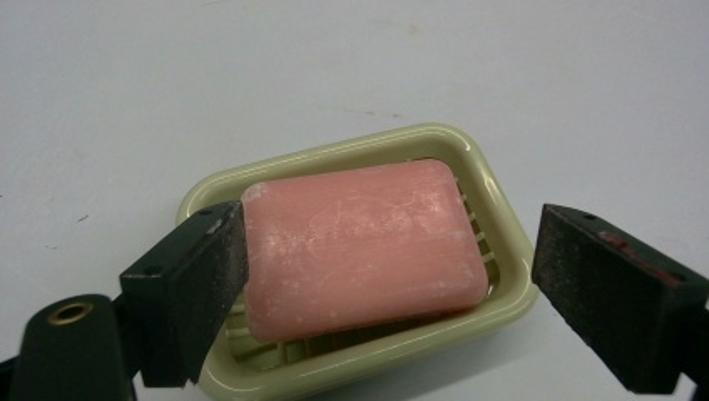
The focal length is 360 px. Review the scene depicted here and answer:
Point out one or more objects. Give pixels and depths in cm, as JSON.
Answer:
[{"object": "pale green soap dish", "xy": [502, 214], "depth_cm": 13.5}]

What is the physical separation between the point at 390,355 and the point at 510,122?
14.1cm

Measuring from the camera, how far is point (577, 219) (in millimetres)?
82

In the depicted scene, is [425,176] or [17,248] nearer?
[425,176]

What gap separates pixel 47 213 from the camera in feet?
0.551

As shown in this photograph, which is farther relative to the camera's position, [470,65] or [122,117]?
[470,65]

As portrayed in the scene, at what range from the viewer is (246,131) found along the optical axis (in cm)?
19.0

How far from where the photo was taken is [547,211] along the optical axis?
0.088 metres

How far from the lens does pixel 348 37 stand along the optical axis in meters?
0.222

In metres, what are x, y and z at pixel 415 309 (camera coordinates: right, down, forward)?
(0.019, 0.034, 0.113)

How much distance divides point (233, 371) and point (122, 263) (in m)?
0.082

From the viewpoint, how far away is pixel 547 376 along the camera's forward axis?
13.9 cm

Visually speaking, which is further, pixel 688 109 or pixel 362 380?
pixel 688 109

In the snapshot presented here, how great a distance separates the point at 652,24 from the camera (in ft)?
0.760

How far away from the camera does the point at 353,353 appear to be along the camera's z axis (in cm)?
11.4

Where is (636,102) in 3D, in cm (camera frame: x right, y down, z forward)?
(15.8, -5.5, 20.2)

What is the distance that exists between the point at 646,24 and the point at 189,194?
0.950ft

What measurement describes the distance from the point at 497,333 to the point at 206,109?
0.180 m
